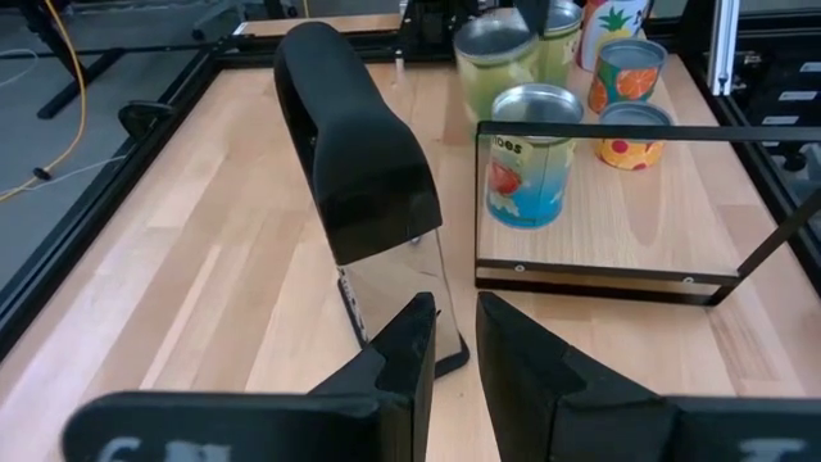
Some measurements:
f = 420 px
* **range to the stray can at (631, 57) from gripper tips (mm):** 414
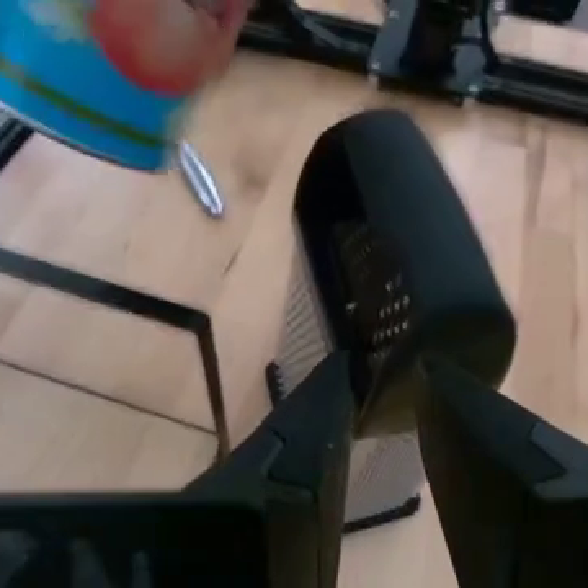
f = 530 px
* **range to the can from gripper tips (mm):** 133
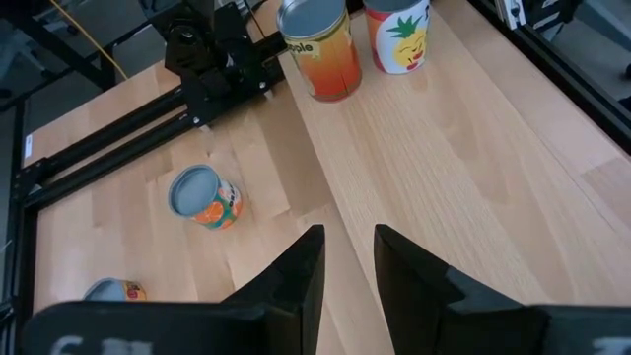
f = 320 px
* **range to the can at (312, 20) from gripper tips (mm):** 244
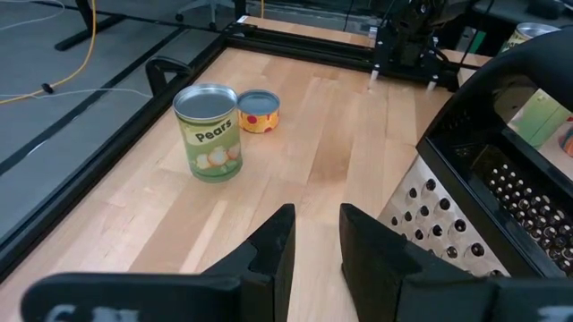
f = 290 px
* **range to the can at (206, 101) from gripper tips (mm):** 240
